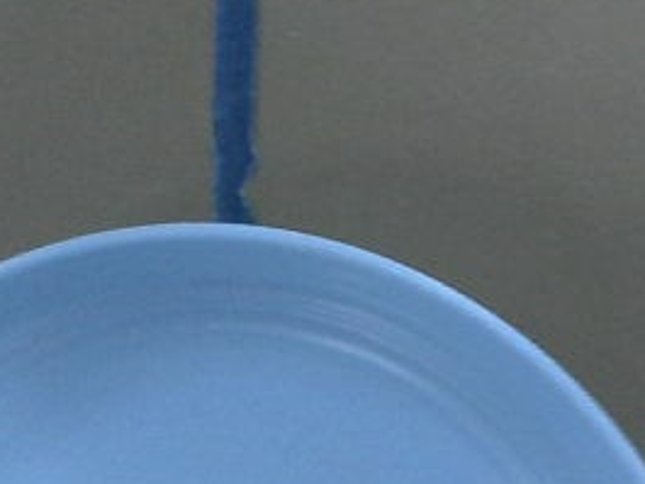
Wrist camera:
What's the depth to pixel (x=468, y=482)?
Roughly 23 cm
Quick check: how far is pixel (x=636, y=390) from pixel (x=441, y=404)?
Roughly 4 cm
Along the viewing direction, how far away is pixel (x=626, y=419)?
Roughly 23 cm
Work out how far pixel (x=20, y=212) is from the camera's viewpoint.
Roughly 25 cm
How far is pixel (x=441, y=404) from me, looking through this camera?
Roughly 23 cm
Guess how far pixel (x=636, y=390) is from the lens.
Roughly 23 cm
